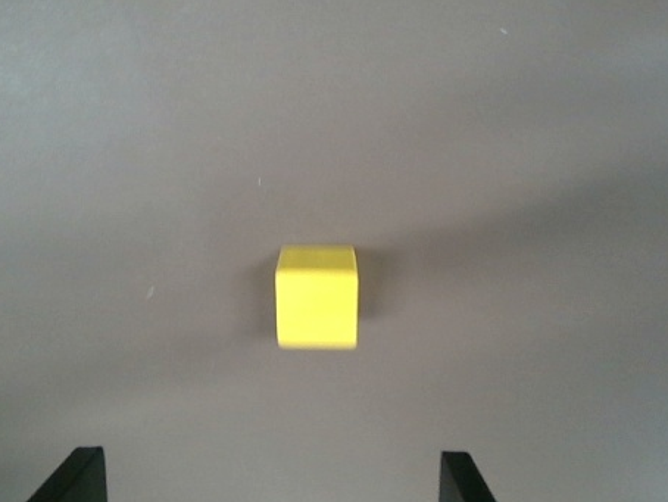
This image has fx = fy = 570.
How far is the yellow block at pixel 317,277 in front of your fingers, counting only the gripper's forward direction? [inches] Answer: 7.4
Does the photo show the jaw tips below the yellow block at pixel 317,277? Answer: yes
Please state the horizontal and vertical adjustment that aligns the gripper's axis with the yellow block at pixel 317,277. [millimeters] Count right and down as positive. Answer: [13, -27]
